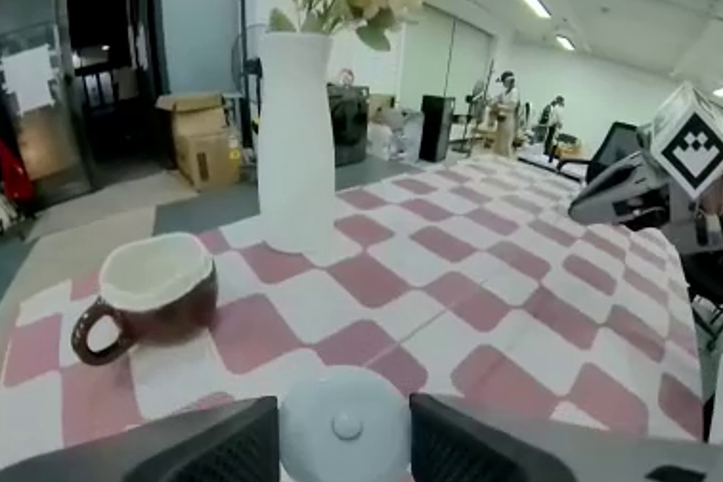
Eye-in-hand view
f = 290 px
Before I do anything, I need to know how wide the white vase seen at <297, 129> is. Use a full sentence.
Edge to edge, the white vase seen at <297, 129> spans 0.075 m.
Pick the farther one: the small cup seen at <140, 278> or the white vase seen at <297, 129>. Use a full sentence.
Of the small cup seen at <140, 278> and the white vase seen at <297, 129>, the one farther from the camera is the white vase.
